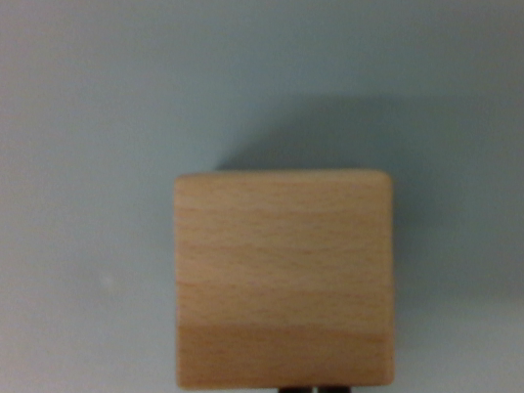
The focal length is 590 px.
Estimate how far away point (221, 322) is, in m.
0.12
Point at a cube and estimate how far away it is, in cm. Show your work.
Position in the image: (283, 278)
Edges: (175, 281), (392, 278)
Size in pixels = sqrt((392 - 175)^2 + (281 - 278)^2) = 217 px
Real size ≈ 4.3 cm
Depth = focal length * real size / size in pixels = 590 * 4.3 / 217 = 11.7 cm
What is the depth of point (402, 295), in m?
0.16
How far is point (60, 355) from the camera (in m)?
0.16
